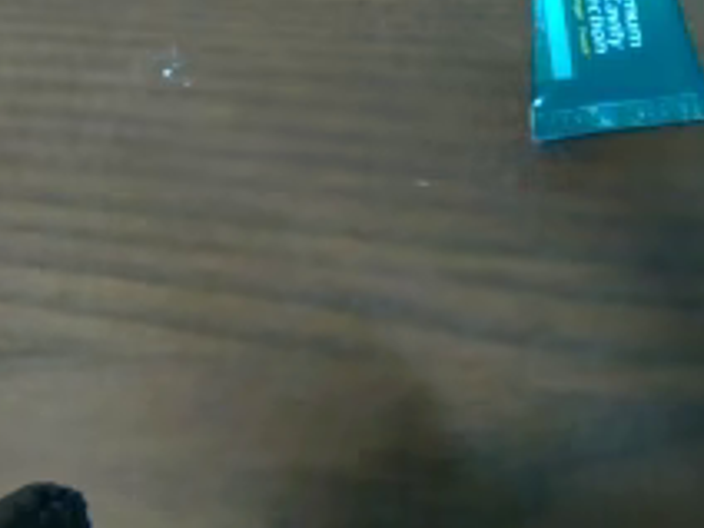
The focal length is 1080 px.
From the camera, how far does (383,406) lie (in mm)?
191

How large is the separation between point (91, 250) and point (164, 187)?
0.69 inches

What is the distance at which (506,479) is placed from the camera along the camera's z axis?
18.0 cm

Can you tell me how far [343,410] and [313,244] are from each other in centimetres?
3.2

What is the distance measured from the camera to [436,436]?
18.6 centimetres

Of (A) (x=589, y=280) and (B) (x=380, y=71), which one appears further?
(B) (x=380, y=71)

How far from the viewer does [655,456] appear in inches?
6.87

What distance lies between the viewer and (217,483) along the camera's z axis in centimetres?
19.4

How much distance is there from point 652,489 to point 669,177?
57 mm

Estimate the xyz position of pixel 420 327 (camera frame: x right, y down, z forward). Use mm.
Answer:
(13, 11, 195)

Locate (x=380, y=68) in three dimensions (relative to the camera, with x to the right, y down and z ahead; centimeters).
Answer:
(0.6, -3.9, 21.8)

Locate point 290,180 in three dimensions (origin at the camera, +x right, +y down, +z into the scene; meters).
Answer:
(-0.011, -0.016, 0.213)

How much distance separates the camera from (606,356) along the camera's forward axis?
18.3 cm

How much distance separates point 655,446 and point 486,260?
0.04 m

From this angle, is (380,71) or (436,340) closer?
(436,340)

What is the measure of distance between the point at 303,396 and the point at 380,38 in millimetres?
74

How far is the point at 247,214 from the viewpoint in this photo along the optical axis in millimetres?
213

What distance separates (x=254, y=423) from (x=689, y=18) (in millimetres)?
112

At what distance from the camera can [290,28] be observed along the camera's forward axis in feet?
0.75

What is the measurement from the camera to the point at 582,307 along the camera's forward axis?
0.19 metres
